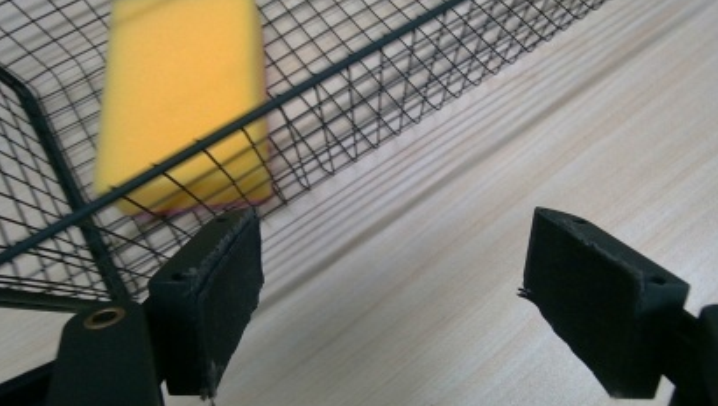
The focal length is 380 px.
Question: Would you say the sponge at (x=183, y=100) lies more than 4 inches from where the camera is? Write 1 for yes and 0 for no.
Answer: 1

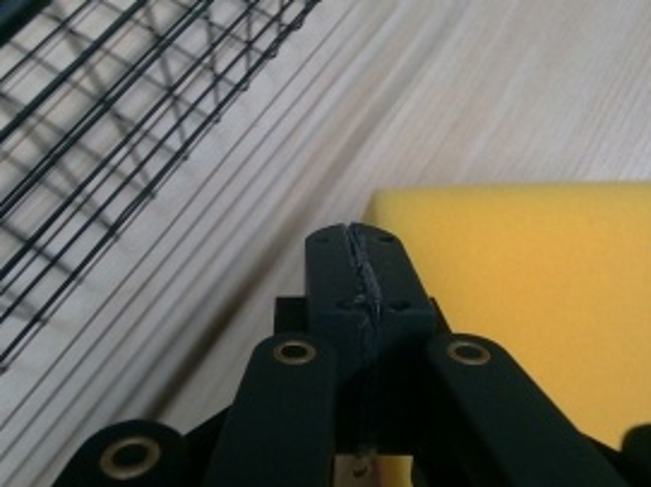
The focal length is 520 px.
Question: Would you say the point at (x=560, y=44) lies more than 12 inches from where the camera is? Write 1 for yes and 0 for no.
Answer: 0

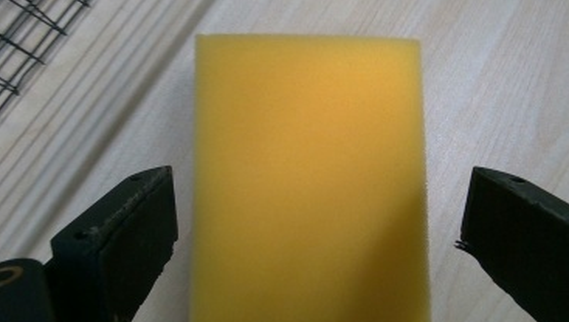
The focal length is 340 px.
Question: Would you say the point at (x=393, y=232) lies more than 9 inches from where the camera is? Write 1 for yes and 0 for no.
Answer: 0

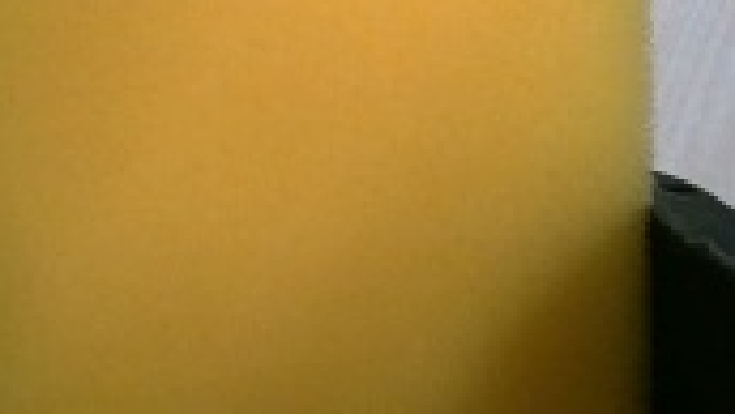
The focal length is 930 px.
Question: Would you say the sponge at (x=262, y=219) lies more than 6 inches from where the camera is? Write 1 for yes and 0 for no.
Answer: 0

